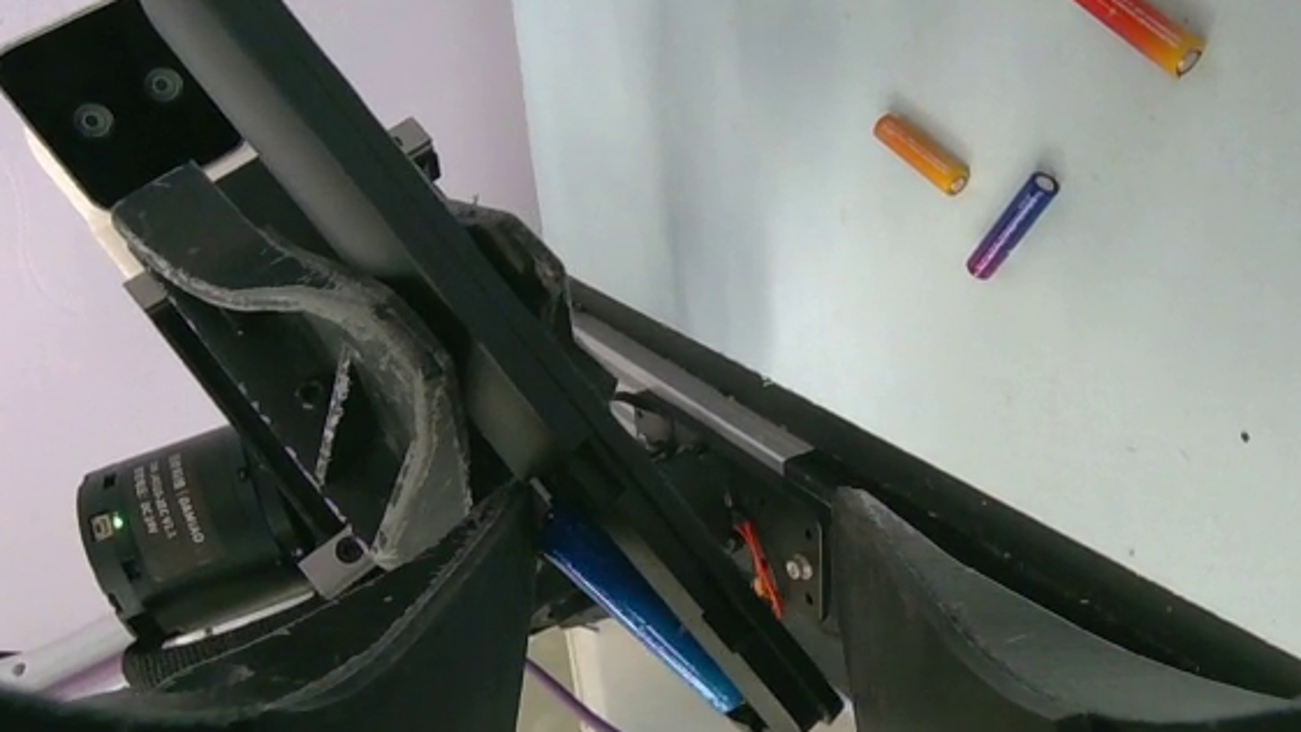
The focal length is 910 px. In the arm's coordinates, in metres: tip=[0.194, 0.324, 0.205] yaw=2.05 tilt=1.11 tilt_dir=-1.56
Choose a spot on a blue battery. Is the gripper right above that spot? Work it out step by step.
Blue battery: at (1040, 188)
Spot straight below the gripper: (685, 504)
Gap right in the picture ≈ -0.088 m (as if seen from straight overhead; perspective puts the point's pixel right of the landing spot)
Gap up in the picture ≈ 0.012 m
Picture right, in the arm's axes = (cos(yaw), sin(yaw)) = (cos(2.05), sin(2.05)) = (-0.461, 0.887)
Picture up, in the arm's axes = (-sin(yaw), cos(yaw)) = (-0.887, -0.461)
Move = gap right × picture right + gap up × picture up = -0.088 × (-0.461, 0.887) + 0.012 × (-0.887, -0.461) = (0.030, -0.084) m
New position = tip + move = (0.194, 0.324) + (0.030, -0.084) = (0.224, 0.240) m
Length of the move = √(0.030² + (-0.084)²) = 0.089 m
Lined up (within 0.02 m)? 0.089 ≥ 0.02, so no
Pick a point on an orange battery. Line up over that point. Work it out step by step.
Orange battery: at (1133, 19)
Spot straight below the gripper: (685, 504)
Gap right in the picture ≈ -0.063 m (as if seen from straight overhead; perspective puts the point's pixel right of the landing spot)
Gap up in the picture ≈ 0.064 m
Picture right, in the arm's axes = (cos(yaw), sin(yaw)) = (cos(2.05), sin(2.05)) = (-0.461, 0.887)
Picture up, in the arm's axes = (-sin(yaw), cos(yaw)) = (-0.887, -0.461)
Move = gap right × picture right + gap up × picture up = -0.063 × (-0.461, 0.887) + 0.064 × (-0.887, -0.461) = (-0.028, -0.085) m
New position = tip + move = (0.194, 0.324) + (-0.028, -0.085) = (0.166, 0.239) m
Length of the move = √((-0.028)² + (-0.085)²) = 0.089 m
Lined up already (within 0.02 m)? 0.089 ≥ 0.02, so no
